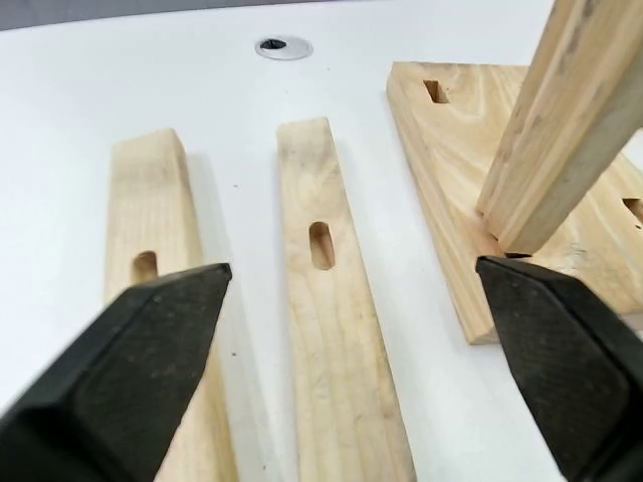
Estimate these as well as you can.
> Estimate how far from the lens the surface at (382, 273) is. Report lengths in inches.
about 7.0 inches
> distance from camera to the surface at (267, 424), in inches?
about 5.1 inches
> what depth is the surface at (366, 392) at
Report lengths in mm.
about 121 millimeters
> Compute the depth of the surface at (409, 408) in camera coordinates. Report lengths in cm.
about 13.8 centimeters
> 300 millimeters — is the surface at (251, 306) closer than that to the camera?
yes
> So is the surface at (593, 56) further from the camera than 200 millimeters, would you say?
no
